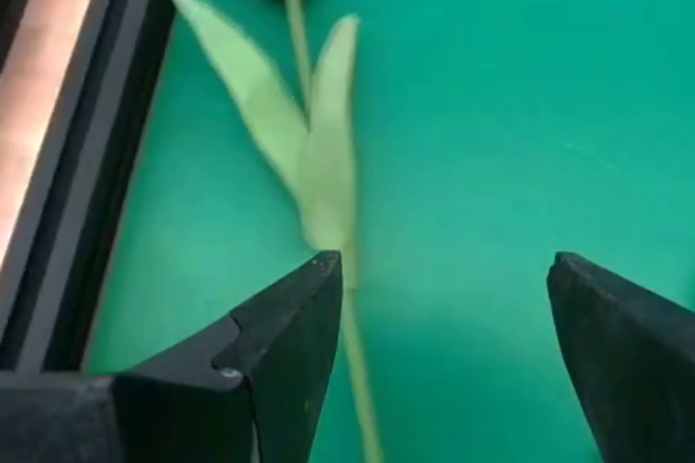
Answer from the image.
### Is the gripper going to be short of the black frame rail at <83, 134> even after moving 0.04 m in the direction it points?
yes

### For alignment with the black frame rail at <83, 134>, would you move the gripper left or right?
left

